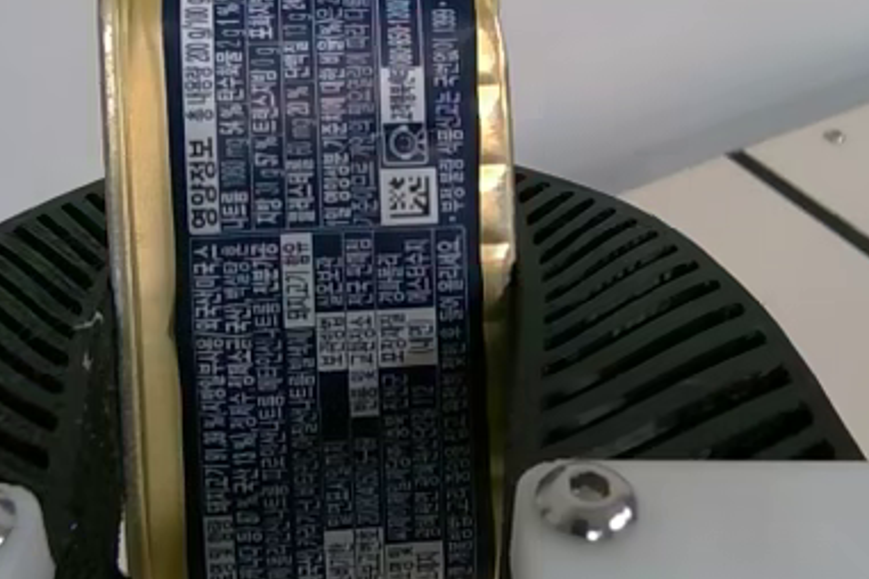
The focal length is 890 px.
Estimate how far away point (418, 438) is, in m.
0.10
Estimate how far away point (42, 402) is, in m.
0.09
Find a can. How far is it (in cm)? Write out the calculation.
Pixel: (309, 151)
Edge pixels: (114, 290), (513, 271)
Apparent size = sqrt((513 - 114)**2 + (290 - 271)**2) = 399 px
Physical size ~ 4.6 cm
Depth = focal length * physical size / apparent size = 890 * 4.6 / 399 = 10.3 cm
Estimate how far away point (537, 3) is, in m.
0.49
